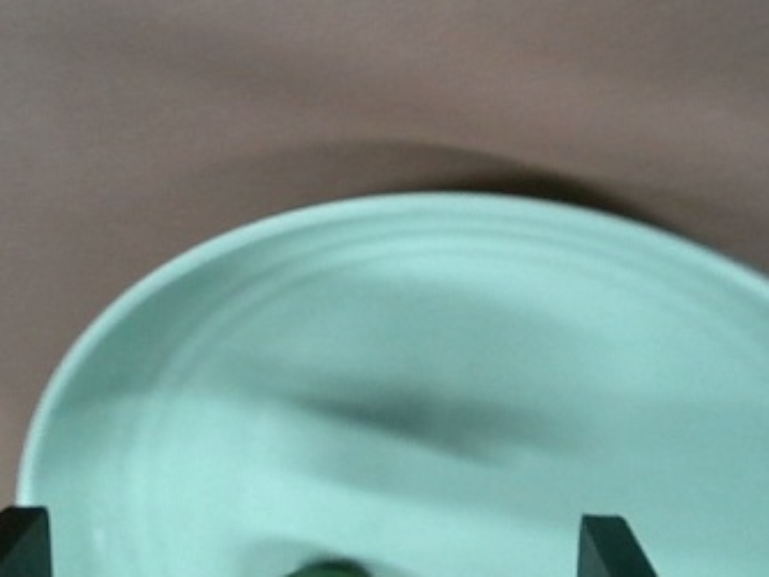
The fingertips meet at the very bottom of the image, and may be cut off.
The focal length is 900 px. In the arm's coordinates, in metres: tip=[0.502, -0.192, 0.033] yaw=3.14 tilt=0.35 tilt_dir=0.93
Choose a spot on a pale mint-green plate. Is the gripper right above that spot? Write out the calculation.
Pale mint-green plate: pixel (402, 384)
Spot straight below the gripper: (359, 451)
Gap right in the image ≈ 0.010 m
Gap up in the image ≈ 0.019 m
Image right, in the arm's axes = (cos(yaw), sin(yaw)) = (cos(3.14), sin(3.14)) = (-1.000, 0.002)
Image up, in the arm's axes = (-sin(yaw), cos(yaw)) = (-0.002, -1.000)
Move = gap right * image right + gap up * image up = 0.010 * (-1.000, 0.002) + 0.019 * (-0.002, -1.000) = (-0.010, -0.019) m
Target = tip + move = (0.502, -0.192) + (-0.010, -0.019) = (0.492, -0.211) m
Distance to move = sqrt((-0.010)^2 + (-0.019)^2) = 0.021 m
Lined up (within 0.02 m)? 0.021 >= 0.02, so no
